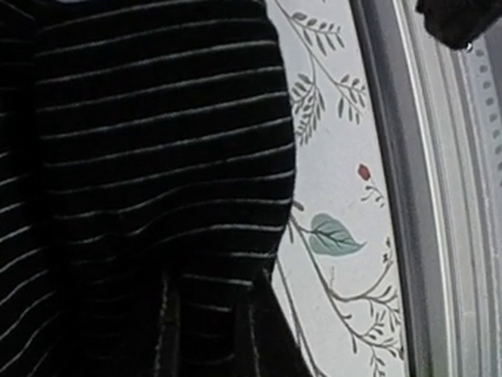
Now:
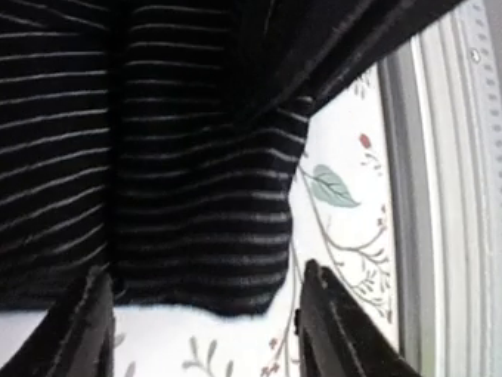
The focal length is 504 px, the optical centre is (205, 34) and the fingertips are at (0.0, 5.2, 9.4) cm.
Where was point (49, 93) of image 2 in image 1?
out of view
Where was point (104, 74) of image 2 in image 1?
[28, 177]
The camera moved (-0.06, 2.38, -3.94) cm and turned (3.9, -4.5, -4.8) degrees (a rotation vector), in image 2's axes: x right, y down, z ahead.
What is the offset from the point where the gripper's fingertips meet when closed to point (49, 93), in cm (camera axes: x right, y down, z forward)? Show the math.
Same point in image 1: out of view, so can't triangulate
Estimated depth ≈ 11.6 cm
Right of the camera = (x − centre x) × depth ÷ focal length = (49 − 205) × 11.6 ÷ 504 = -3.6 cm
Down from the camera = (y − centre y) × depth ÷ focal length = (93 − 34) × 11.6 ÷ 504 = 1.4 cm
Offset = (right, down, depth) − fingertips = (-3.6, 1.4, 11.6) − (0.0, 5.2, 9.4) = (-3.6, -3.8, 2.2) cm
Is that point where the fingertips would close? no
